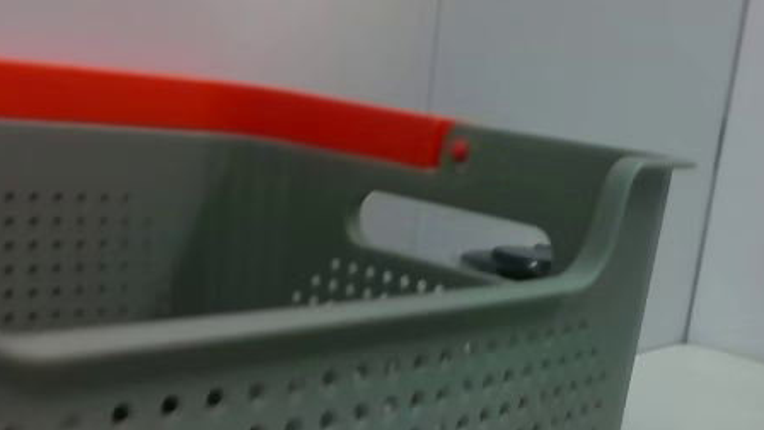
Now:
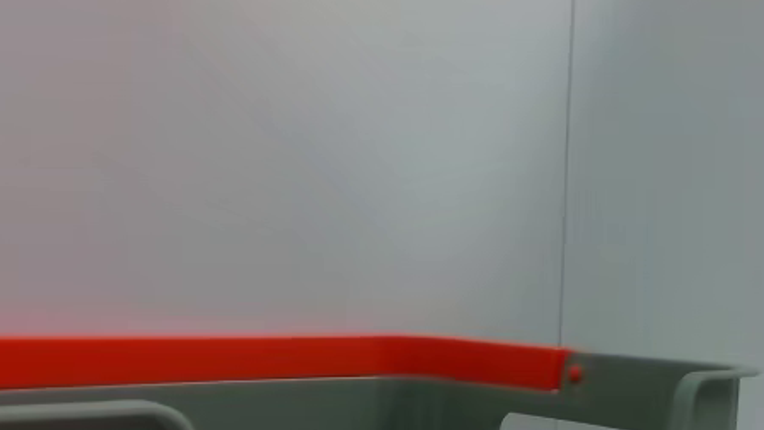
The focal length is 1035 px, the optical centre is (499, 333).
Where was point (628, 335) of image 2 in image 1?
[505, 114]
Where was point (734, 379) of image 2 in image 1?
[666, 171]
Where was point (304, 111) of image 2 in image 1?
out of view
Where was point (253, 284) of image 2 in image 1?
out of view
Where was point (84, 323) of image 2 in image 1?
out of view
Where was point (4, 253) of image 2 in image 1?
out of view
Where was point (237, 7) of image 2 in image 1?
out of view
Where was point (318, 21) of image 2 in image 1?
out of view
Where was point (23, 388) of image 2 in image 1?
out of view
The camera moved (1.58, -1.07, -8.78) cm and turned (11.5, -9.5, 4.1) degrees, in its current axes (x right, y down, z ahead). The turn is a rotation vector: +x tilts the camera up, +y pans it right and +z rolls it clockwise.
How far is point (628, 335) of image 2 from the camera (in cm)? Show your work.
Same point in image 1: (505, 114)
Lens distortion: small
Without the rotation = (505, 114) rotated by (-11.5, 9.5, -4.1) degrees = (669, 318)
Shift in x = 669 - 628 = 41 px
Pixels from centre = 669 - 499 = 170 px
Depth = (focal length * move right - pixels from centre * move ahead) / shift = (1035 * 1.58 - 170 * (-8.78)) / 41 = (1635.3 - (-1492.6)) / 41 = 3127.9 / 41 = 76.3 cm
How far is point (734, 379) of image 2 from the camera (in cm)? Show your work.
Same point in image 1: (666, 171)
Lens distortion: small
Without the rotation = (666, 171) rotated by (-11.5, 9.5, -4.1) degrees = (841, 360)
Shift in x = 841 - 734 = 107 px
Pixels from centre = 841 - 499 = 342 px
Depth = (focal length * move right - pixels from centre * move ahead) / shift = (1035 * 1.58 - 342 * (-8.78)) / 107 = (1635.3 - (-3002.76)) / 107 = 4638.06 / 107 = 43.3 cm
